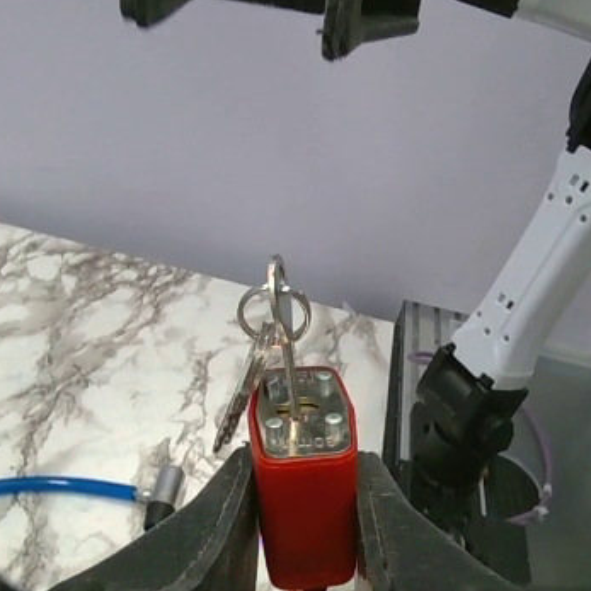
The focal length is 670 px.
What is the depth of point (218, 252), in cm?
88.3
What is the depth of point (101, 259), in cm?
84.3
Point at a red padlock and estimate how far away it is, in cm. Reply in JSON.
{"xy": [305, 457], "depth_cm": 11.2}
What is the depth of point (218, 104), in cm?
76.7
